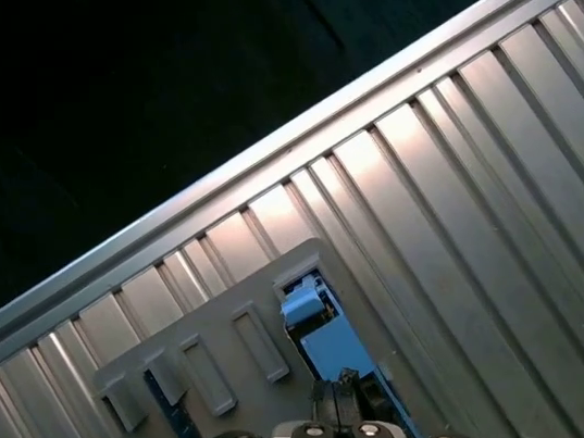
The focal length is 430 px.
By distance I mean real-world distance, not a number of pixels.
**Say how far the point at [311, 138] is from the point at [247, 138].**
My estimate is 78.5 centimeters.

**How far apart are the point at [553, 241] and the point at [239, 192] in real space, point to point?**
roughly 24.6 centimeters

**When you look at this picture and think about how far things are from the camera, which would you say is nearer, the point at [311, 311] or the point at [553, 241]?**
That would be the point at [311, 311].

**At what distance from the camera does the point at [311, 138] appear?**
The camera is 33.6 centimeters from the point at [311, 138].

**For this image, is the point at [247, 138] less than 60 centimeters away from the camera?**
no

**I'd like the distance from the camera to the point at [564, 28].**
That's 33.2 centimeters.

